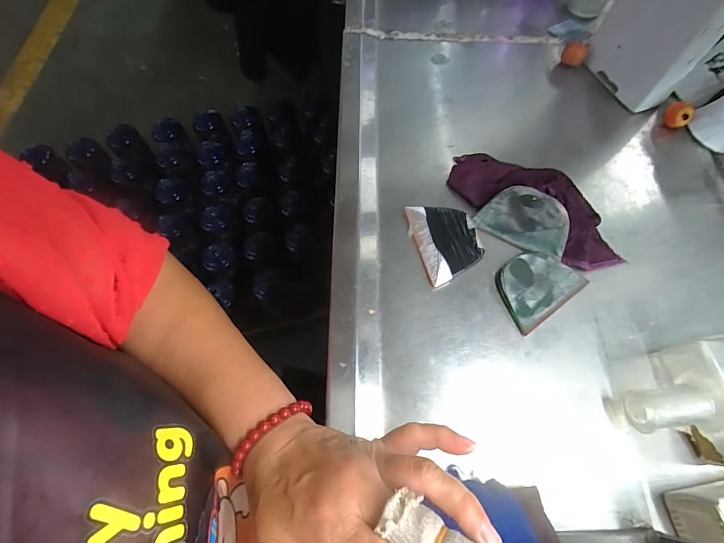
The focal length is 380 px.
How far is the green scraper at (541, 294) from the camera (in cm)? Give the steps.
Endpoints: (516, 327), (581, 272)
True span ≈ 7.7 cm
Span in the image = √((581 − 516)² + (327 − 272)²) = 85 px
Distance = focal length × true span / span in the image = 380 × 7.7 / 85 = 34.4 cm
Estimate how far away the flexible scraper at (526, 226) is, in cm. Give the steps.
Endpoints: (477, 211), (563, 252)
True span ≈ 9.2 cm
Span in the image = √((563 − 477)² + (252 − 211)²) = 95 px
Distance = focal length × true span / span in the image = 380 × 9.2 / 95 = 36.8 cm
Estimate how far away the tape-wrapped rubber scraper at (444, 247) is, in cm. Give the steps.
Endpoints: (408, 206), (442, 285)
True span ≈ 8.3 cm
Span in the image = √((442 − 408)² + (285 − 206)²) = 86 px
Distance = focal length × true span / span in the image = 380 × 8.3 / 86 = 36.7 cm
